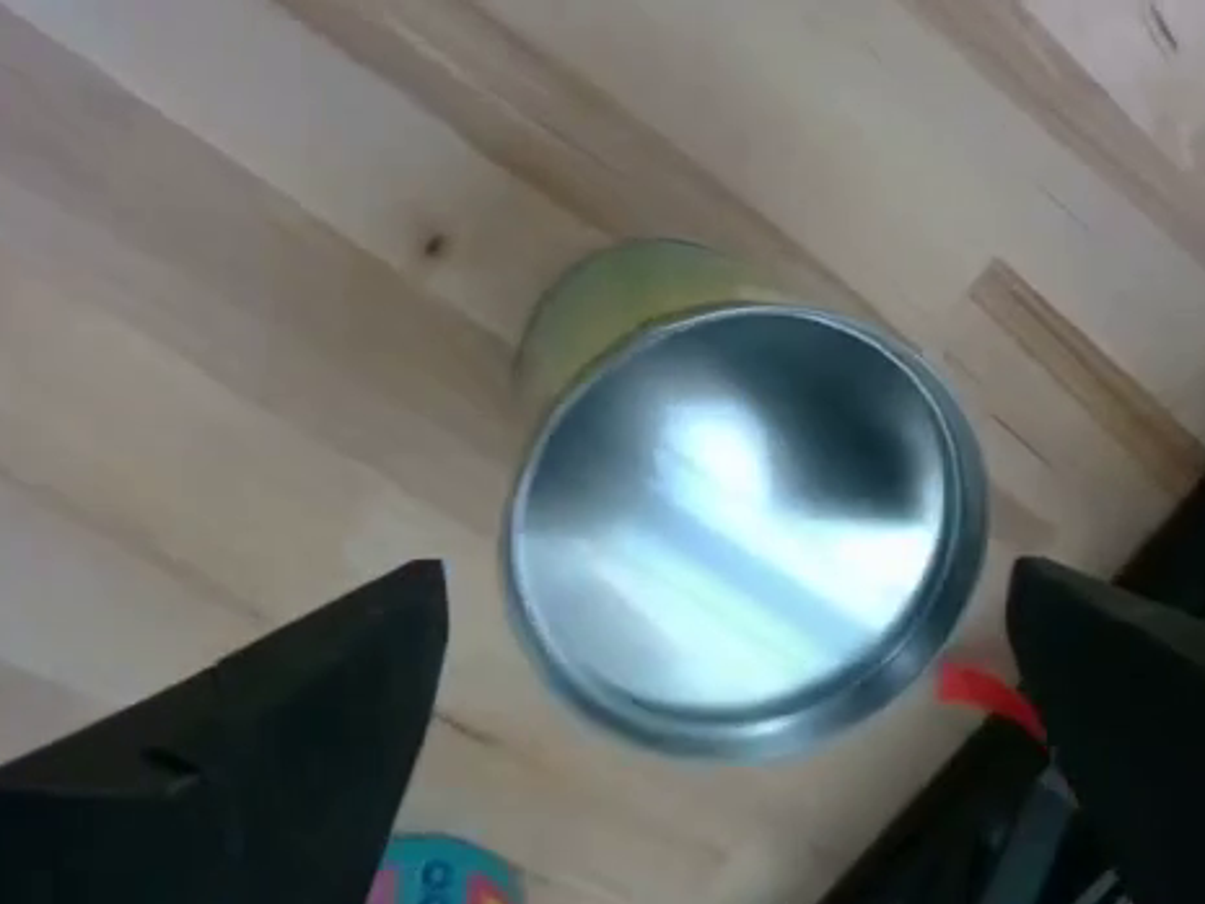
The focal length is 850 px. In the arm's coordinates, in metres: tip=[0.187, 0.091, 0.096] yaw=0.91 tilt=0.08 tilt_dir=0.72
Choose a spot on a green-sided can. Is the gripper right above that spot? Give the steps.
Green-sided can: pixel (739, 532)
Going straight down, the gripper lands at: (736, 553)
Error right in the image: about 0.000 m
Error up in the image: about 0.003 m
Image right, in the arm's axes = (cos(yaw), sin(yaw)) = (cos(0.91), sin(0.91)) = (0.614, 0.790)
Image up, in the arm's axes = (-sin(yaw), cos(yaw)) = (-0.790, 0.614)
Move = error right * image right + error up * image up = 0.000 * (0.614, 0.790) + 0.003 * (-0.790, 0.614) = (-0.002, 0.002) m
Goal = tip + move = (0.187, 0.091) + (-0.002, 0.002) = (0.185, 0.093) m
Distance to move = sqrt((-0.002)^2 + 0.002^2) = 0.003 m
Lined up (within 0.02 m)? 0.003 < 0.02, so yes
